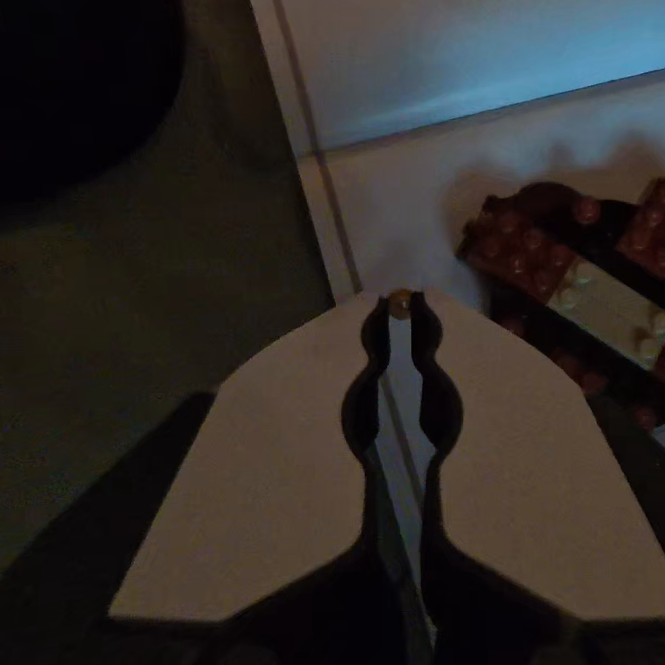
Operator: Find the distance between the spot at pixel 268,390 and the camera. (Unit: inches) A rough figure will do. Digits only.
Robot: 4
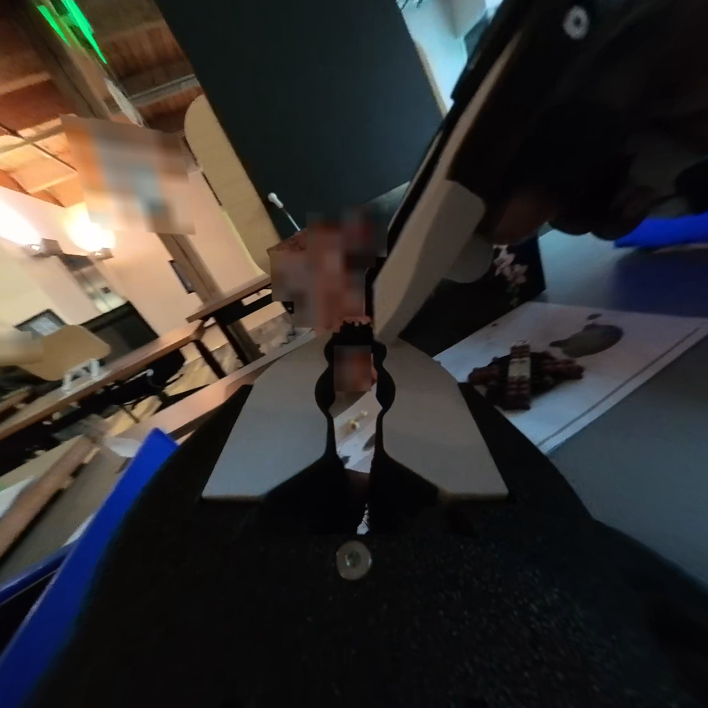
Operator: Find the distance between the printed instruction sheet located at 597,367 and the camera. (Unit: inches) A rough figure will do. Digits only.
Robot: 10
